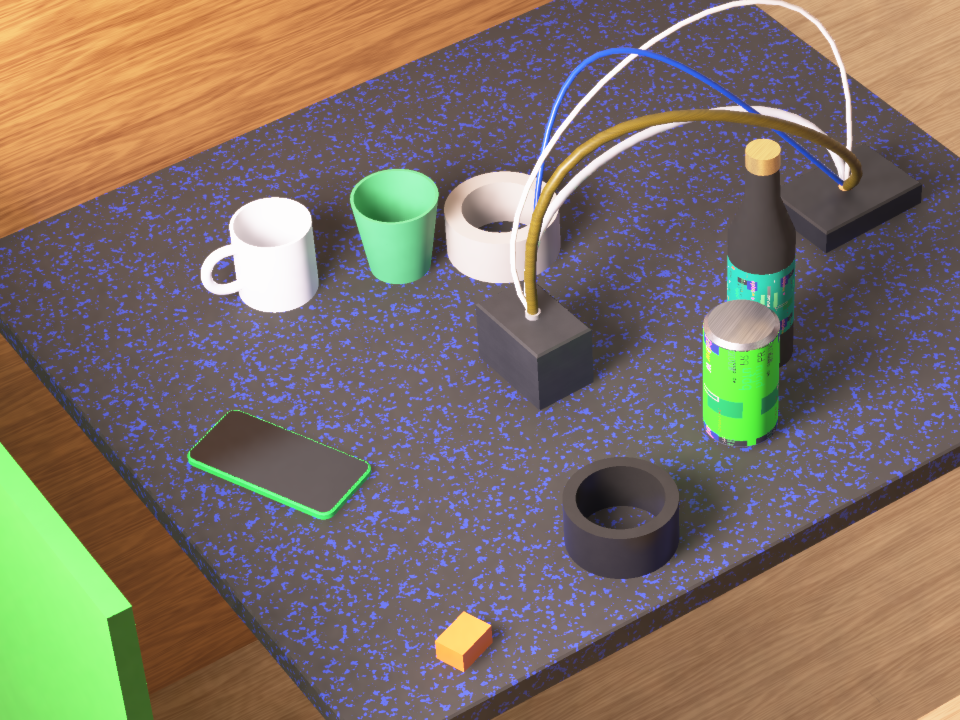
What's the camera depth reading for the mug seen at (269, 256)? Round it. 2.7 m
What's the camera depth reading for the bottle seen at (764, 243)? Round it. 2.5 m
What's the camera depth reading for the phone seen at (279, 464)? Round it. 2.6 m
What's the camera depth reading for the surface at (622, 656)? Round it. 3.3 m
What's the camera depth reading for the surface at (933, 146)? Round it. 2.9 m
What's the camera depth reading for the surface at (850, 177)? Round it. 2.7 m
